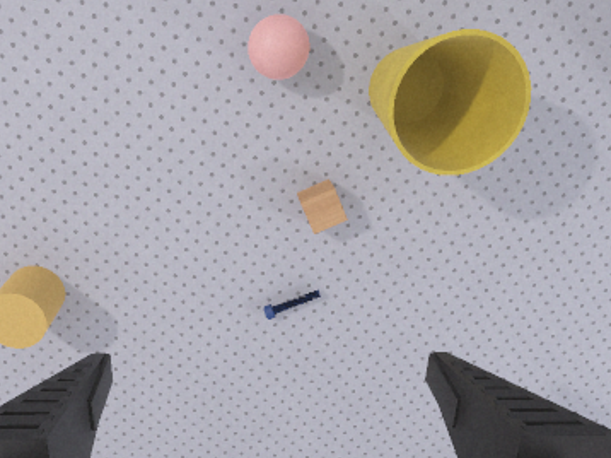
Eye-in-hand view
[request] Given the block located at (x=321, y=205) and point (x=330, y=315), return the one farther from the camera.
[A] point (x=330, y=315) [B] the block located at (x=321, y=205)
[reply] [A] point (x=330, y=315)
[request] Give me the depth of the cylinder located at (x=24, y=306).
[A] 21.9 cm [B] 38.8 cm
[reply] [B] 38.8 cm
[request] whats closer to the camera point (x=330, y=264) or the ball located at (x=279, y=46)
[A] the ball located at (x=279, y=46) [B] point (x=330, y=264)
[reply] [A] the ball located at (x=279, y=46)
